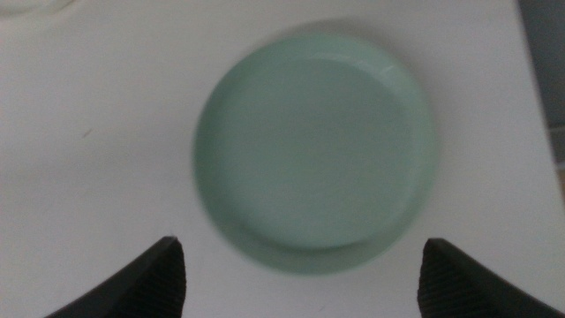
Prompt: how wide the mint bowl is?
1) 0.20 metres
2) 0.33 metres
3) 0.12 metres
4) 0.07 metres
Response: 1)

